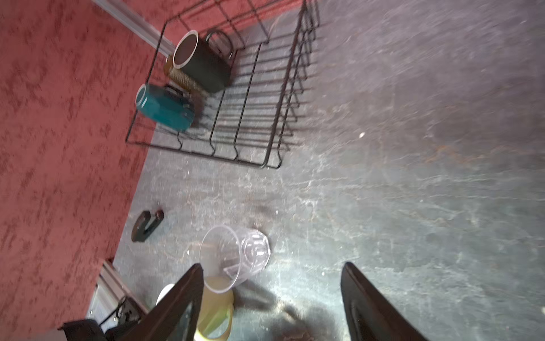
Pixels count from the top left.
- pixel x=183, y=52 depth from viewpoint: 0.412 m.
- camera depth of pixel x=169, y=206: 0.516 m.
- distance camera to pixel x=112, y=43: 0.597 m.
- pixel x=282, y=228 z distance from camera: 0.330 m.
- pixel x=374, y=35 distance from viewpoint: 0.322 m.
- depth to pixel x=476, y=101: 0.233 m.
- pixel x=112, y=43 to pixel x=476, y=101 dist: 0.877 m.
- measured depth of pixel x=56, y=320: 0.562 m.
